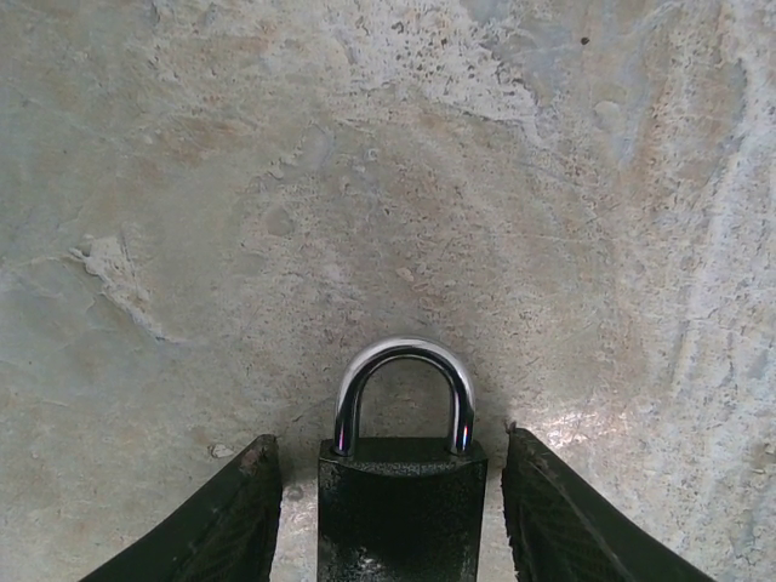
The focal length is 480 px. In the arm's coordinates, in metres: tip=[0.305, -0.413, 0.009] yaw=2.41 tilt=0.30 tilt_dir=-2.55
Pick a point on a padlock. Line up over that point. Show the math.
Padlock: pixel (400, 500)
Spot straight below the gripper: (393, 457)
Gap right in the image ≈ 0.001 m
Gap up in the image ≈ -0.004 m
Image right, in the arm's axes = (cos(yaw), sin(yaw)) = (cos(2.41), sin(2.41)) = (-0.744, 0.668)
Image up, in the arm's axes = (-sin(yaw), cos(yaw)) = (-0.668, -0.744)
Move = gap right * image right + gap up * image up = 0.001 * (-0.744, 0.668) + (-0.004) * (-0.668, -0.744) = (0.002, 0.004) m
New position = tip + move = (0.305, -0.413) + (0.002, 0.004) = (0.307, -0.409) m
Length of the move = sqrt(0.002^2 + 0.004^2) = 0.004 m
Lined up before moving (within 0.02 m)? 0.004 < 0.02, so yes
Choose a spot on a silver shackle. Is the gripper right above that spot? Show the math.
Silver shackle: pixel (403, 346)
Spot straight below the gripper: (393, 457)
Gap right in the image ≈ 0.003 m
Gap up in the image ≈ 0.023 m
Image right, in the arm's axes = (cos(yaw), sin(yaw)) = (cos(2.41), sin(2.41)) = (-0.744, 0.668)
Image up, in the arm's axes = (-sin(yaw), cos(yaw)) = (-0.668, -0.744)
Move = gap right * image right + gap up * image up = 0.003 * (-0.744, 0.668) + 0.023 * (-0.668, -0.744) = (-0.018, -0.015) m
New position = tip + move = (0.305, -0.413) + (-0.018, -0.015) = (0.287, -0.428) m
Length of the move = sqrt((-0.018)^2 + (-0.015)^2) = 0.023 m
Lined up (within 0.02 m)? 0.023 >= 0.02, so no
